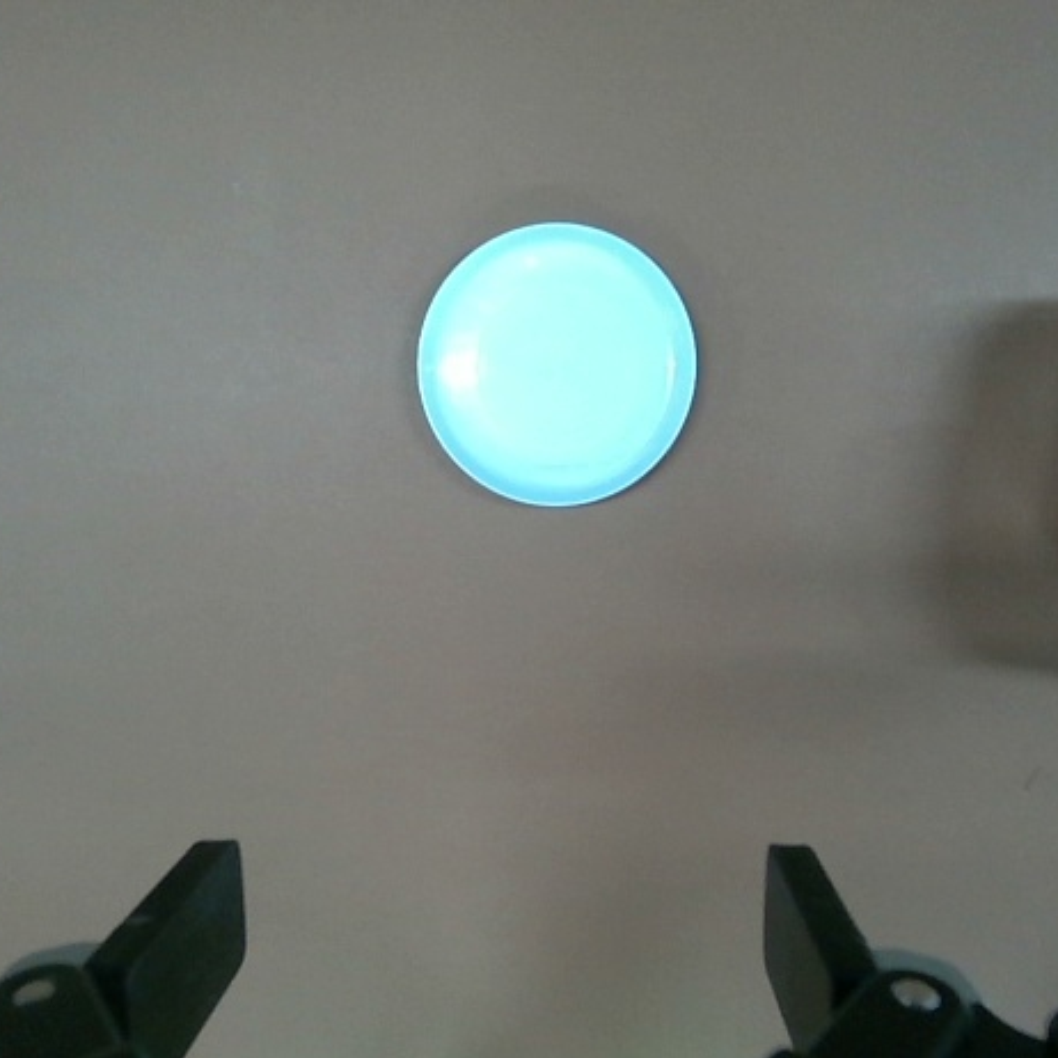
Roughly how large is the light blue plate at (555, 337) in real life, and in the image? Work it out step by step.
Physical size ≈ 18.4 cm
Edge pixels: (557, 225), (557, 504)
Size in the image = 504 - 225 = 279 px
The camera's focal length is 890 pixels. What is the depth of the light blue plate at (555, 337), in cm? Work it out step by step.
Depth = focal length * physical size / size in the image = 890 * 18.4 / 279 = 58.7 cm
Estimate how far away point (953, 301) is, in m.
0.600
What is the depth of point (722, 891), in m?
0.657
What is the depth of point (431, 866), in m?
0.656
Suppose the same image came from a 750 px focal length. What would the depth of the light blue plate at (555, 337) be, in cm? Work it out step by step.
Depth = focal length * physical size / size in the image = 750 * 18.4 / 279 = 49.5 cm
